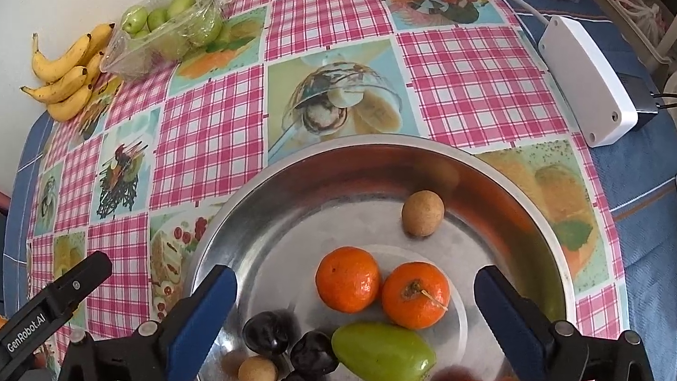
Which side of the white power adapter would I tap, right or left as seen in the image, to move it farther from the tangerine located at (348, 277)? left
If you number the objects in this photo along a horizontal line so that the tangerine located at (348, 277) gets a smaller number than the white power adapter, do you start counting from the left or right? left
If the image is covered over from the bottom upward, is the white power adapter hidden before the tangerine located at (348, 277)? no
